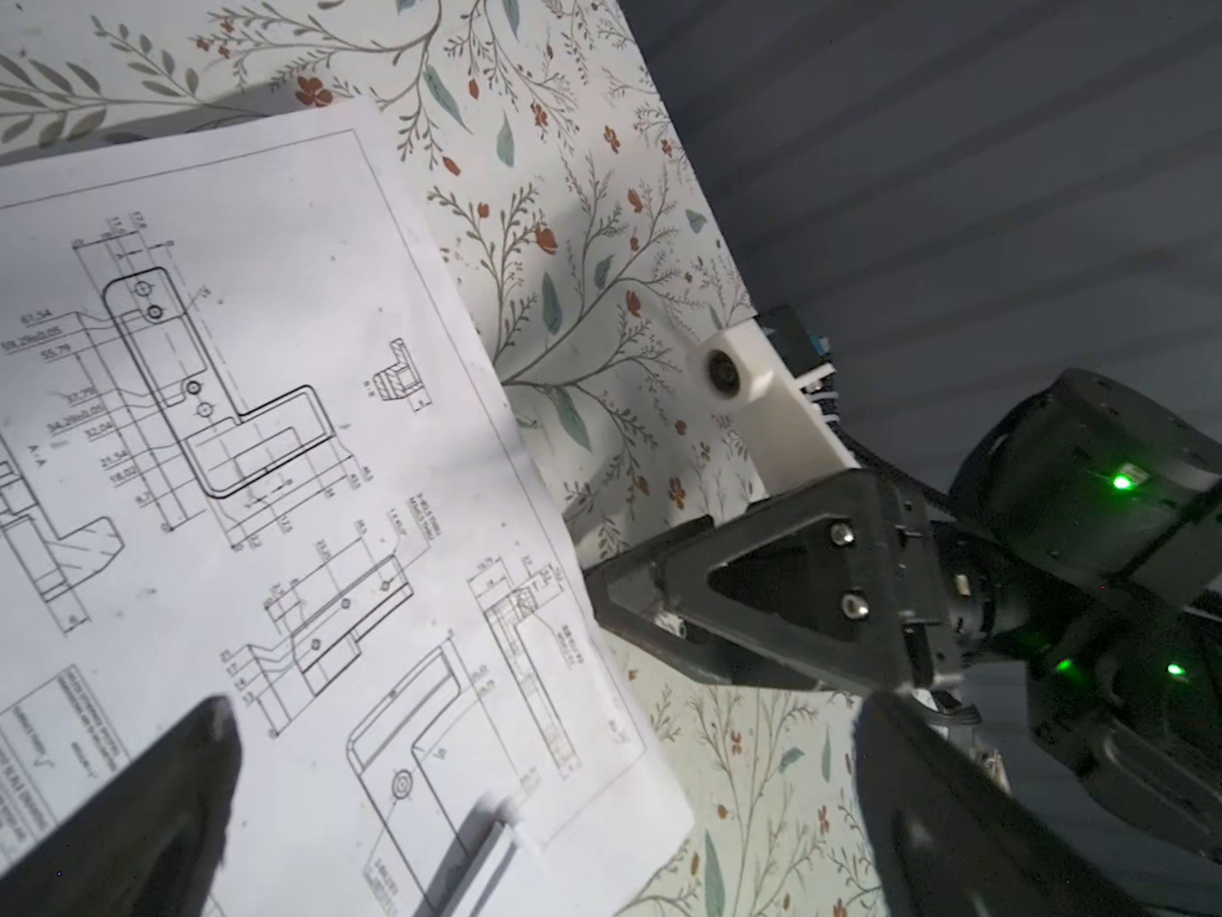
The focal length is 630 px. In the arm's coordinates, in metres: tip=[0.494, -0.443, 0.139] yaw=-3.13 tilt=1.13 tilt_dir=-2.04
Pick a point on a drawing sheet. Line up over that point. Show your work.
Drawing sheet: pixel (91, 439)
Going straight down, the gripper lands at: (239, 725)
Error right in the image: about -0.052 m
Error up in the image: about 0.062 m
Image right, in the arm's axes = (cos(yaw), sin(yaw)) = (cos(-3.13), sin(-3.13)) = (-1.000, -0.012)
Image up, in the arm's axes = (-sin(yaw), cos(yaw)) = (0.012, -1.000)
Move = error right * image right + error up * image up = -0.052 * (-1.000, -0.012) + 0.062 * (0.012, -1.000) = (0.053, -0.061) m
Goal = tip + move = (0.494, -0.443) + (0.053, -0.061) = (0.547, -0.504) m
Length of the move = sqrt(0.053^2 + (-0.061)^2) = 0.081 m
Lined up before the move (within 0.02 m)? 0.081 >= 0.02, so no
